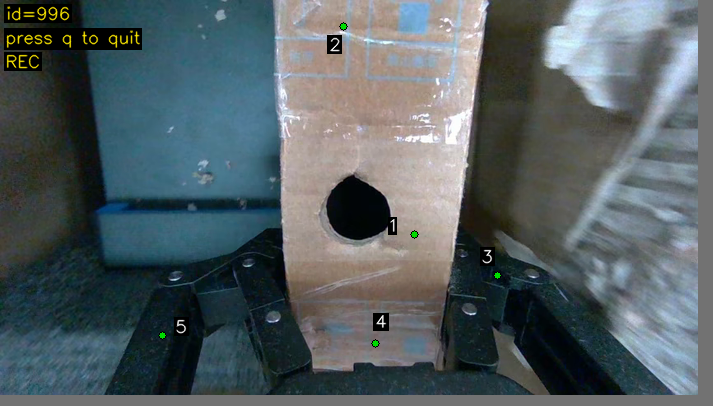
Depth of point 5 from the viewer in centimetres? 8.6
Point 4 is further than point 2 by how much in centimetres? 3.1
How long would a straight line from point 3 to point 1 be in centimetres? 3.3
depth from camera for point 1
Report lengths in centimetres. 10.4
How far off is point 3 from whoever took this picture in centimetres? 11.4
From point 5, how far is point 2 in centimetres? 8.6
